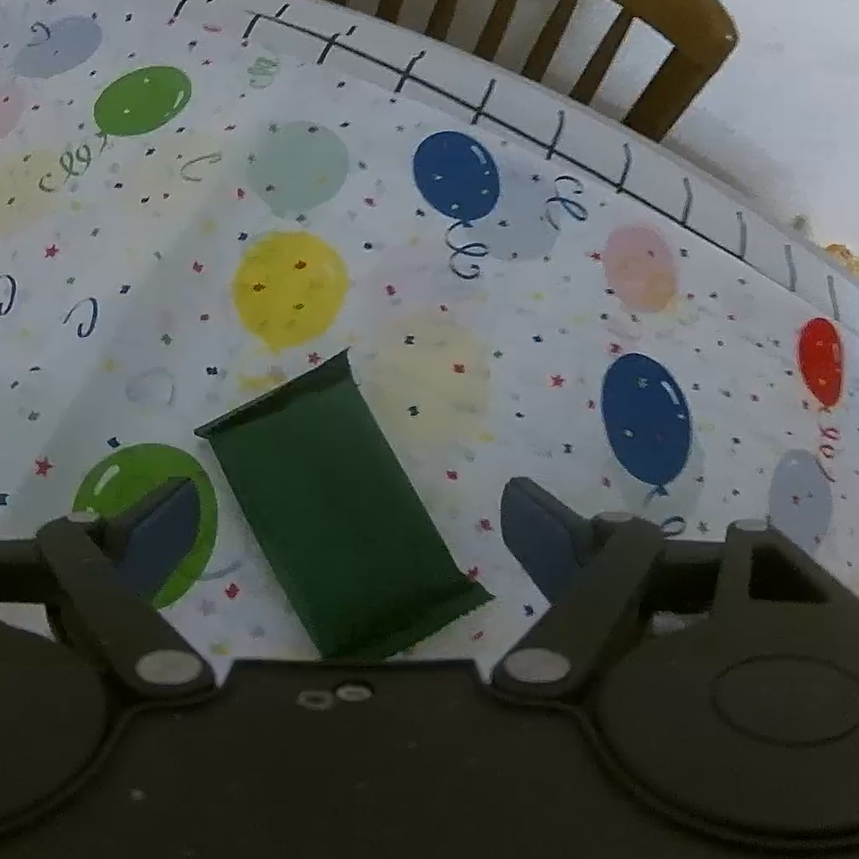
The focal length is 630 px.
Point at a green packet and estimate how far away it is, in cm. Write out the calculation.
Position in the image: (339, 509)
Opposite edges: (266, 560), (407, 477)
Apparent size = sqrt((407 - 266)^2 + (560 - 477)^2) = 164 px
True size: about 4.8 cm
Depth = focal length * true size / apparent size = 630 * 4.8 / 164 = 18.4 cm
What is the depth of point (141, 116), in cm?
24.0
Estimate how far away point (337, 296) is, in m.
0.22
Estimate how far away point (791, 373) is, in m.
0.25
